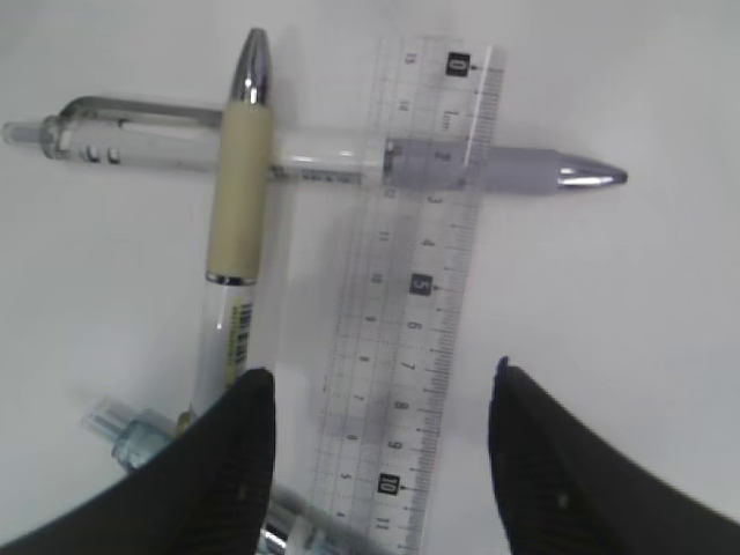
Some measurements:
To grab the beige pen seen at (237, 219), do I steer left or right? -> left
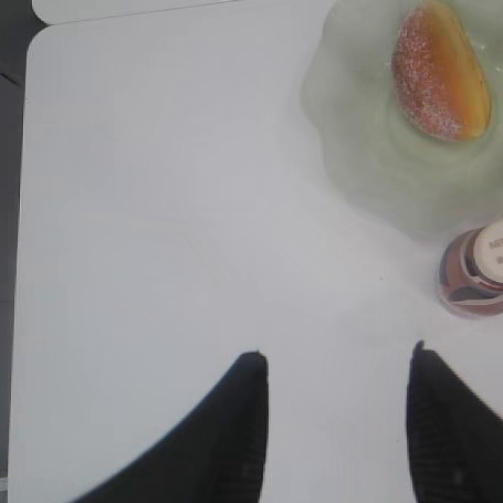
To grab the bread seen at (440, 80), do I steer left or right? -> right
